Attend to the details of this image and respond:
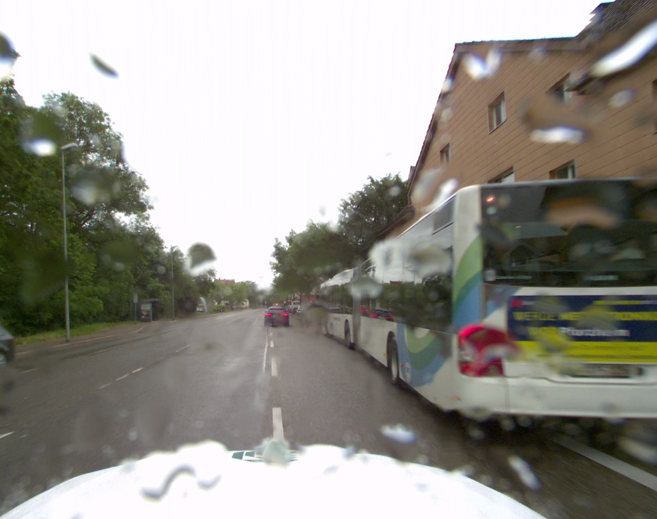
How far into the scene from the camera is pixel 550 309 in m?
4.28

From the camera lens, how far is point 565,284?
4.33 metres

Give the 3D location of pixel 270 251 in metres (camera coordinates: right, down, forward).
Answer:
(-7.13, -0.93, 45.84)

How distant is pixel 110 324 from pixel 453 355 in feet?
116

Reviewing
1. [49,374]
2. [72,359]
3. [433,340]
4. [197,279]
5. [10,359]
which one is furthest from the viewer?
[197,279]

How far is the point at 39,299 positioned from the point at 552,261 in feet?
91.4

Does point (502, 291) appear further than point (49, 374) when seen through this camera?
No

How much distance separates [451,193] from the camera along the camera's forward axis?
461 centimetres

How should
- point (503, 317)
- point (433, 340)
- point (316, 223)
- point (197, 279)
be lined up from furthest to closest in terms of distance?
point (197, 279) → point (316, 223) → point (433, 340) → point (503, 317)

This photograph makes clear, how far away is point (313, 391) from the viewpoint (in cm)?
658

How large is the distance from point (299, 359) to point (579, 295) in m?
7.41

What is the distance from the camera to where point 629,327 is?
4268 mm

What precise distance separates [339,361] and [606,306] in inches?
273

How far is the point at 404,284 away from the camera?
22.2 ft

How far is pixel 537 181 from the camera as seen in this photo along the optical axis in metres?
4.50

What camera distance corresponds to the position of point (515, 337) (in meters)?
4.23

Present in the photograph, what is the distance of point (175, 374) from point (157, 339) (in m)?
10.7

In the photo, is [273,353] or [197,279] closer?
[273,353]

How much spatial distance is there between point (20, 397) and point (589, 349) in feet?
25.0

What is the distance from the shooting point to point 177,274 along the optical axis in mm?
57006

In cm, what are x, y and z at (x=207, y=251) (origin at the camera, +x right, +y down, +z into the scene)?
(-2271, -146, 7013)

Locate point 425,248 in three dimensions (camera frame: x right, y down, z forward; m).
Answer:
(0.98, -0.09, 4.50)

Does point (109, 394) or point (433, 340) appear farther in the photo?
point (109, 394)
